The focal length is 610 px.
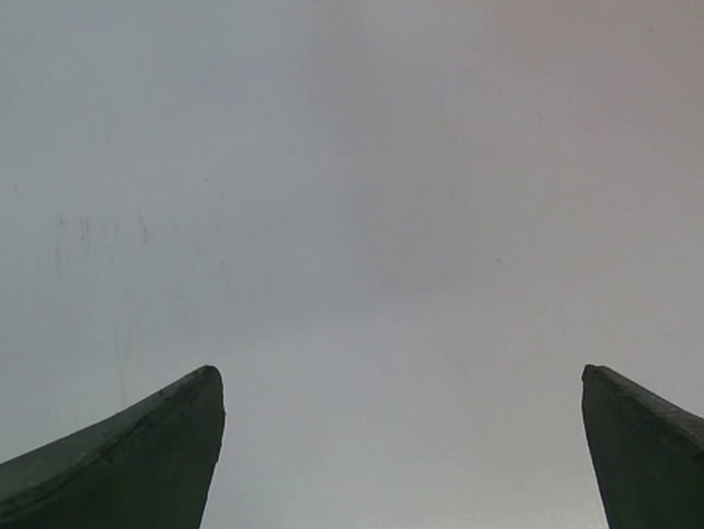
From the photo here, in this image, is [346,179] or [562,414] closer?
[562,414]

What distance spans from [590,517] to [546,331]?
0.358 ft

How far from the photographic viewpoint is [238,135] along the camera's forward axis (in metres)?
0.374

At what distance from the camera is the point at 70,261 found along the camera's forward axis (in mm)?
357

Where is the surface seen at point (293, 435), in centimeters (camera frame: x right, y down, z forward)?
(-3.2, 9.5, 33.4)

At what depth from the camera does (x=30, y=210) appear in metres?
0.364

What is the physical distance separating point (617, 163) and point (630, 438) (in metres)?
0.301

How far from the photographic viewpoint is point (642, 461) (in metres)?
0.105

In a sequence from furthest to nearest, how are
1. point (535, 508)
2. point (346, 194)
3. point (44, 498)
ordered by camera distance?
point (346, 194) > point (535, 508) > point (44, 498)

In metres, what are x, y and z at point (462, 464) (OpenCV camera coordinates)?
(0.063, 0.113, 0.330)

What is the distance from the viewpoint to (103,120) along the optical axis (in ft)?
1.235

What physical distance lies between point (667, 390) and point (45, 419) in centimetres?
35.4

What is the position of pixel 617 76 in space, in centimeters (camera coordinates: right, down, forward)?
(17.4, -12.3, 38.6)

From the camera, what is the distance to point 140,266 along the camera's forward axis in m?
0.356

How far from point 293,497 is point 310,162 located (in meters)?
0.194

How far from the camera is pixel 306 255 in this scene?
35.8 centimetres

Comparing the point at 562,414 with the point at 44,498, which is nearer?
the point at 44,498

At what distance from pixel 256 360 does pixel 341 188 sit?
0.113 metres

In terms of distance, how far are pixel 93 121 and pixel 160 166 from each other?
48 millimetres

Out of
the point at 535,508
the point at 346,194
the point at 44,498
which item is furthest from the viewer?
the point at 346,194

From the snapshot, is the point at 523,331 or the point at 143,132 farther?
the point at 143,132

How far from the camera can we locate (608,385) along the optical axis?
0.410ft

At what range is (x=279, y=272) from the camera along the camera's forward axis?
1.166ft
